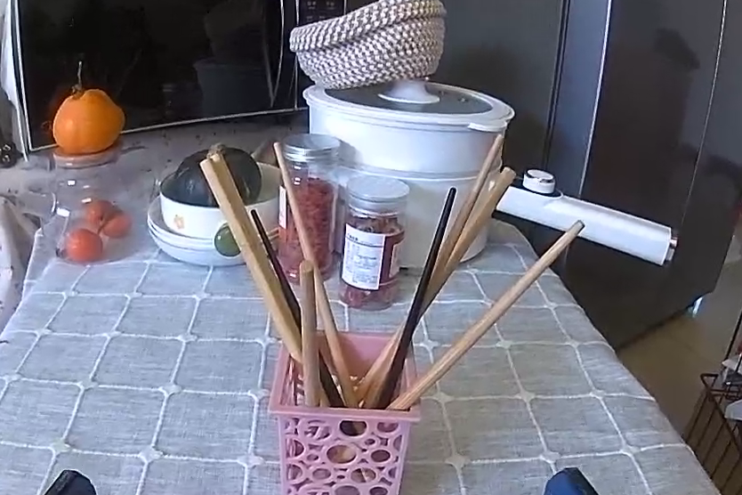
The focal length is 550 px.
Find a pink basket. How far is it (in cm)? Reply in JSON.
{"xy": [341, 459], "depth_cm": 29.7}
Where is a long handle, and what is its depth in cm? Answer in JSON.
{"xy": [494, 315], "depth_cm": 25.6}
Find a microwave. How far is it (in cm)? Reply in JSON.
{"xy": [182, 26], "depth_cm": 61.7}
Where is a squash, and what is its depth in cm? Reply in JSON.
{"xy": [188, 186], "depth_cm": 58.3}
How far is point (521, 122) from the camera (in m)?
0.720
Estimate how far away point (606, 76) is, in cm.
57.9
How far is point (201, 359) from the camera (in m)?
0.471
